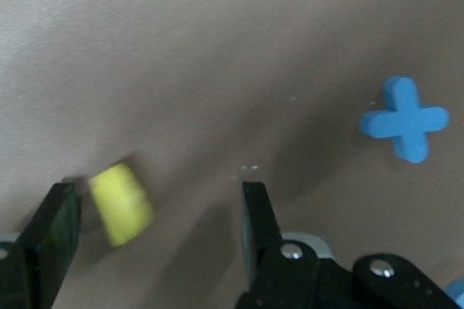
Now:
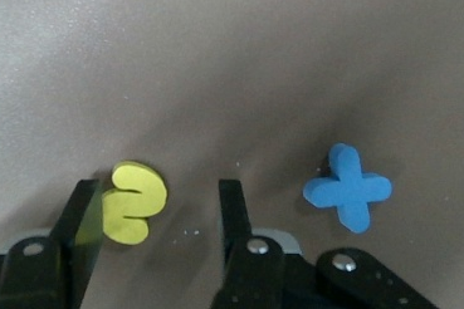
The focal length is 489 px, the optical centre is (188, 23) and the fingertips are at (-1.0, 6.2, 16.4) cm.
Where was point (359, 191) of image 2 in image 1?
[416, 121]
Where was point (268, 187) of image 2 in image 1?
[315, 132]
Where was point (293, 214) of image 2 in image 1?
[350, 147]
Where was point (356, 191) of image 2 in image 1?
[414, 121]
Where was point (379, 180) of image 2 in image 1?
[436, 110]
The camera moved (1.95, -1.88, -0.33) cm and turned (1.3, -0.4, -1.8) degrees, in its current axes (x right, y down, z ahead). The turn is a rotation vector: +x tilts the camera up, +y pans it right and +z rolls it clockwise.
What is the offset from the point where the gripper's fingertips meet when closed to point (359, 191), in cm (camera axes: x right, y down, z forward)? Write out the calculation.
Same point in image 1: (416, 121)
Lens distortion: small
With the camera's turn undone = (416, 121) rotated by (-1.3, 0.4, 1.8) degrees = (418, 140)
Parallax in x = 418 − 359 = 59 px
Pixels from centre = 418 − 188 = 230 px
Depth = (focal length × move right − pixels from centre × move ahead) / parallax = (489 × 1.95 − 230 × (-0.33)) / 59 = (953.55 − (-75.9)) / 59 = 1029.45 / 59 = 17.4 cm
Right of the camera = (x − centre x) × depth / focal length = (359 − 188) × 17.4 / 489 = 6.1 cm
Down from the camera = (y − centre y) × depth / focal length = (191 − 23) × 17.4 / 489 = 6.0 cm
Offset = (right, down, depth) − fingertips = (6.1, 6.0, 17.4) − (-1.0, 6.2, 16.4) = (7.1, -0.2, 1.0) cm
Would closing now pinch that exact spot? no
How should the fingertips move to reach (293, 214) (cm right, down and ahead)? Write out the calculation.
Same point in image 1: (350, 147)
Lens distortion: small
With the camera's turn undone = (350, 147) rotated by (-1.3, 0.4, 1.8) degrees = (351, 164)
Parallax in x = 351 − 293 = 58 px
Pixels from centre = 351 − 188 = 163 px
Depth = (focal length × move right − pixels from centre × move ahead) / parallax = (489 × 1.95 − 163 × (-0.33)) / 58 = (953.55 − (-53.79)) / 58 = 1007.34 / 58 = 17.4 cm
Right of the camera = (x − centre x) × depth / focal length = (293 − 188) × 17.4 / 489 = 3.7 cm
Down from the camera = (y − centre y) × depth / focal length = (214 − 23) × 17.4 / 489 = 6.8 cm
Offset = (right, down, depth) − fingertips = (3.7, 6.8, 17.4) − (-1.0, 6.2, 16.4) = (4.7, 0.6, 1.0) cm
Would closing now pinch that exact spot? maybe
